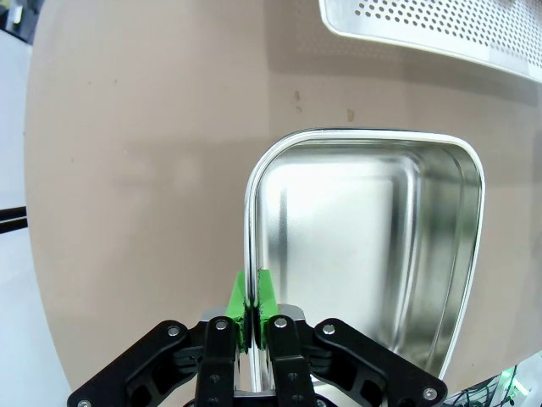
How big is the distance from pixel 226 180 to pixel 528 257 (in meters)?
0.440

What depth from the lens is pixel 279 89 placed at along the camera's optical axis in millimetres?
288

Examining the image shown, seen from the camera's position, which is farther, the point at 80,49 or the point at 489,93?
the point at 489,93

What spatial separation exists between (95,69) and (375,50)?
30.4cm

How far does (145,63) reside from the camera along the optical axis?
27.7 cm

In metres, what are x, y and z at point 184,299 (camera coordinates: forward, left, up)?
(0.309, 0.085, -0.095)

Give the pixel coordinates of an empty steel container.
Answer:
(364, 237)

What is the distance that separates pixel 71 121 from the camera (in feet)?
0.913

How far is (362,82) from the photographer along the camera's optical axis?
291 millimetres

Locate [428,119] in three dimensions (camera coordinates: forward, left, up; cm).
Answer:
(29.9, -18.3, 10.0)

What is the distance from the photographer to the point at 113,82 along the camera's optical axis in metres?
0.277

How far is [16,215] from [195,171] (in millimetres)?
545

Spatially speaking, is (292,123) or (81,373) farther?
(81,373)

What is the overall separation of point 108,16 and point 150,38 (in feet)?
0.219

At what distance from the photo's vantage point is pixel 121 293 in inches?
11.99

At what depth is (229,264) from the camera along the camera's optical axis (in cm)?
30.6

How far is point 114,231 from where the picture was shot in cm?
29.6
